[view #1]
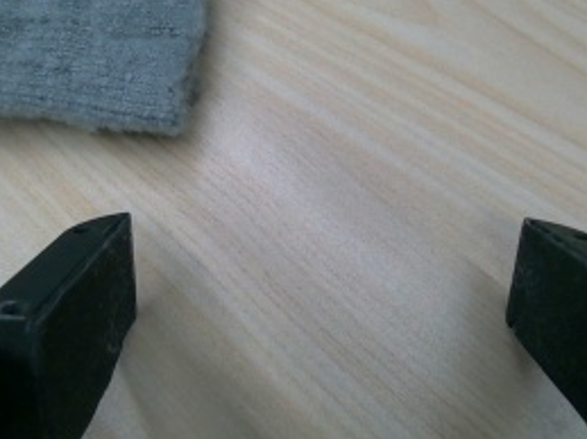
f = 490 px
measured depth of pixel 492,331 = 10.5 cm
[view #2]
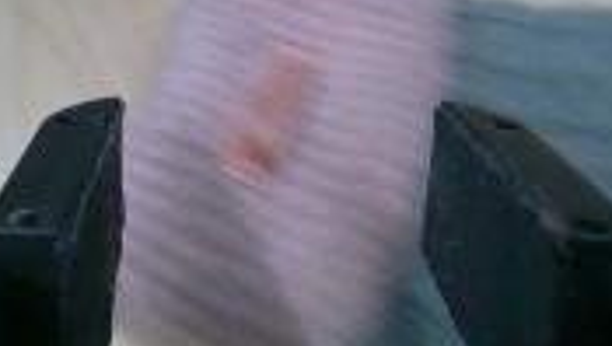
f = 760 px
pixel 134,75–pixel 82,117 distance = 9.4 cm
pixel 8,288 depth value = 6.9 cm
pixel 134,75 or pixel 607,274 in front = pixel 607,274
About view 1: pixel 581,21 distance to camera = 14.5 cm
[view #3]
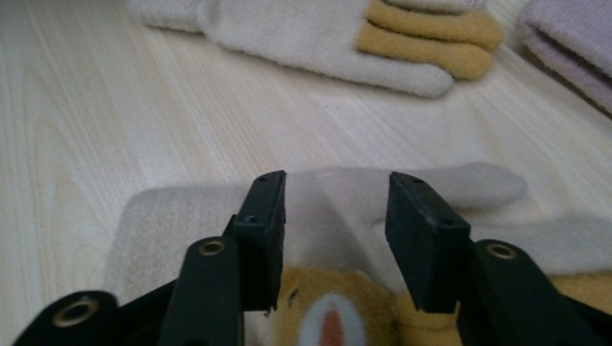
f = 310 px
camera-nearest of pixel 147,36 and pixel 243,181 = pixel 243,181
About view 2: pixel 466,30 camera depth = 18.5 cm
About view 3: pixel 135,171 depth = 15.2 cm
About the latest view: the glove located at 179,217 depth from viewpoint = 12.6 cm
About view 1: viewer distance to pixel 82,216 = 11.2 cm
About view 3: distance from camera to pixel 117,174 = 15.2 cm
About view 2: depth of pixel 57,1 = 19.9 cm
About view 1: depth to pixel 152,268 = 10.8 cm
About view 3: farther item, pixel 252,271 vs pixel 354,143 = pixel 354,143
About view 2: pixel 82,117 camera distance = 9.3 cm
